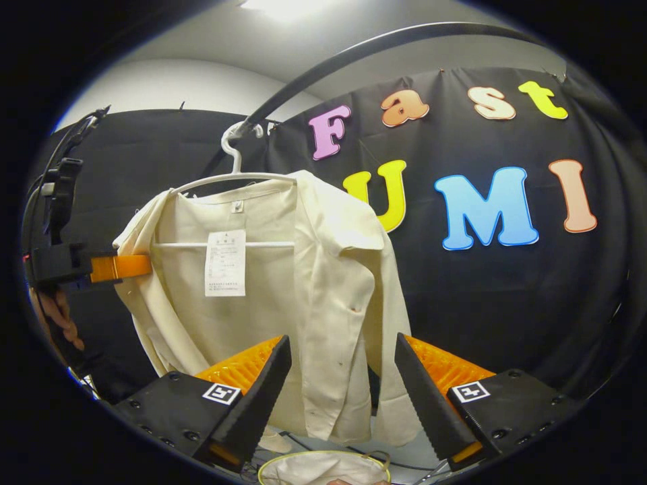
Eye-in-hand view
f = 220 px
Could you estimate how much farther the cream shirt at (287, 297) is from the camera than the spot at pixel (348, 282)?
~39 mm.

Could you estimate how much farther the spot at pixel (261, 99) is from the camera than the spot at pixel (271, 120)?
~277 mm.

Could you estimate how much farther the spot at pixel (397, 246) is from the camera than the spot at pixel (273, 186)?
~476 mm.

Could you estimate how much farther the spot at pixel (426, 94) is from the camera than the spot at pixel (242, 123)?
~396 mm.

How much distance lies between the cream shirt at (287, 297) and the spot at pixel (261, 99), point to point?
~2163 mm.

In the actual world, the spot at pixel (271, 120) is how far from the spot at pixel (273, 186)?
~1401 mm.

